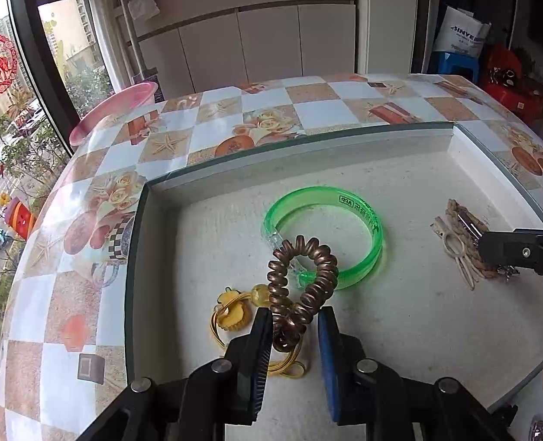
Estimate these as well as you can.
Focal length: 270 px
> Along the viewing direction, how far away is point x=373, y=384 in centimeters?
6.1 cm
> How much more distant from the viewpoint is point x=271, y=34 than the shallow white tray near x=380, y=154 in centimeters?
87.3 cm
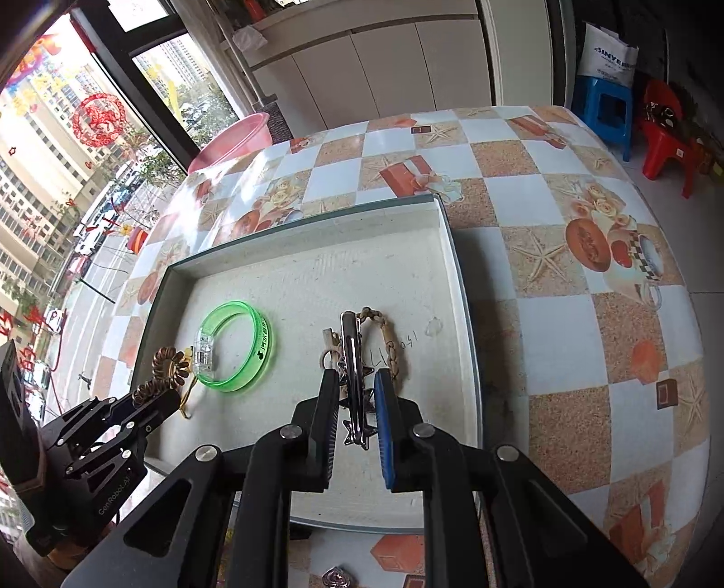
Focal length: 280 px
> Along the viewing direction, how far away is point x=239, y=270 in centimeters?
26.3 cm
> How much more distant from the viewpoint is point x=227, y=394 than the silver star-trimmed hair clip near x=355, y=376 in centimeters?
6.8 cm
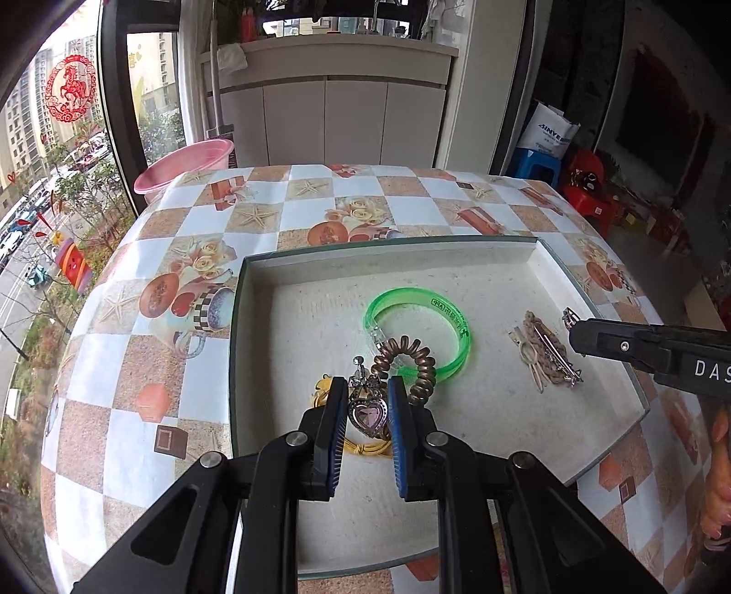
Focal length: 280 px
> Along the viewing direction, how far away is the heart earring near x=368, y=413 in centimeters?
12.2 cm
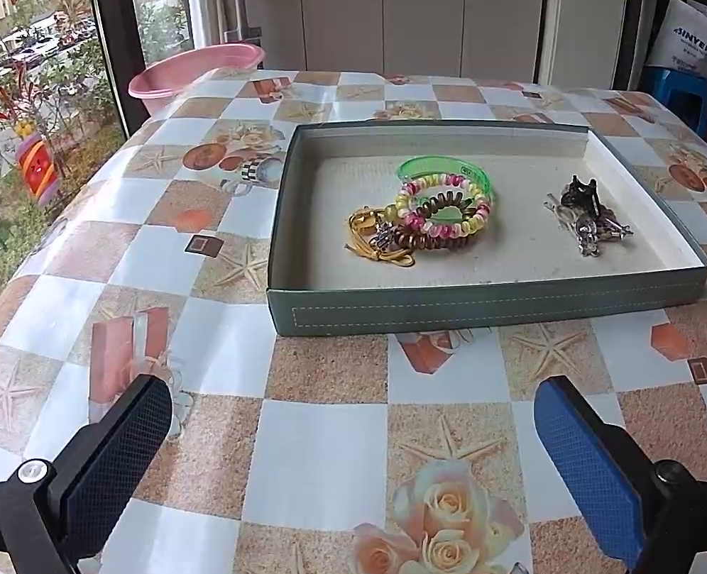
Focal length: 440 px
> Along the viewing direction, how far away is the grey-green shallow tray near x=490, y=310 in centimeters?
23.5 cm
